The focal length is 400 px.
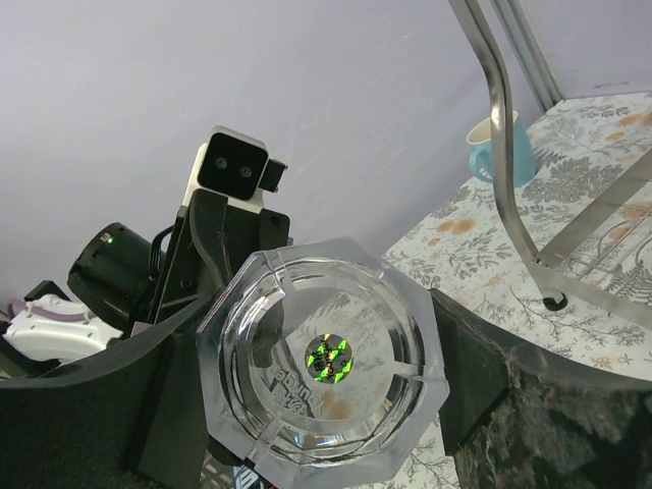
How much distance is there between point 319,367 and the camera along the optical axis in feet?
0.394

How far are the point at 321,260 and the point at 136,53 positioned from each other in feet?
2.071

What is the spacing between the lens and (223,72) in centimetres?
63.8

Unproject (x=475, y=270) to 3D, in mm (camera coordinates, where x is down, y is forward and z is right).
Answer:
(30, 556, 203)

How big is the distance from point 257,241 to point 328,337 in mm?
140

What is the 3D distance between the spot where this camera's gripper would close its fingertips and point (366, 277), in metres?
0.031

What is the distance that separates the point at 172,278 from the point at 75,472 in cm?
17.5

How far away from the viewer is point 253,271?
0.122 metres

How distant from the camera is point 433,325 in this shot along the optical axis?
4.54 inches

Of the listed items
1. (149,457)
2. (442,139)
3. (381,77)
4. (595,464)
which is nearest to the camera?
(595,464)

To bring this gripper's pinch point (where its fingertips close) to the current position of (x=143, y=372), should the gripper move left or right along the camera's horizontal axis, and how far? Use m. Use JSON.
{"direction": "left", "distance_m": 0.036}

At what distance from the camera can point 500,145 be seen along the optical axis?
36.2 cm

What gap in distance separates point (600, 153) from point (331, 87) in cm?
43.2

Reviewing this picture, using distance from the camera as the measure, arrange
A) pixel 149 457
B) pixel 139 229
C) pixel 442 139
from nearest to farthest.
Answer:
pixel 149 457, pixel 139 229, pixel 442 139

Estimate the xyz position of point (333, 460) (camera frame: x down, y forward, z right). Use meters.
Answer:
(0.060, 0.113, 0.001)

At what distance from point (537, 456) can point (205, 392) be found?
0.275 feet

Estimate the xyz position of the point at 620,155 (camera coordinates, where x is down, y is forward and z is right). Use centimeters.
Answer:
(-13.0, 54.4, 40.2)

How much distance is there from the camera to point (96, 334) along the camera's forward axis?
15.00 inches

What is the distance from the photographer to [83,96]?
0.593 metres

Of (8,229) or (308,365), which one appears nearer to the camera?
(308,365)

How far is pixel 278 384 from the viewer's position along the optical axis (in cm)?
11.7

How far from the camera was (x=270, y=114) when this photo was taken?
675mm

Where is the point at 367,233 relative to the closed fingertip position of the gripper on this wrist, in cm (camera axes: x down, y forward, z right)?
(-4.9, 63.2, 7.4)

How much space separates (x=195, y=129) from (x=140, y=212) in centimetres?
16.4

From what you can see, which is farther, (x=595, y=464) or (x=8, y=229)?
(x=8, y=229)

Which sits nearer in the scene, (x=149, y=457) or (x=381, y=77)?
(x=149, y=457)

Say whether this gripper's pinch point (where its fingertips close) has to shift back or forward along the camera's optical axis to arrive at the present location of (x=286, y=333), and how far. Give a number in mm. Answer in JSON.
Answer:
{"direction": "back", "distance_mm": 29}
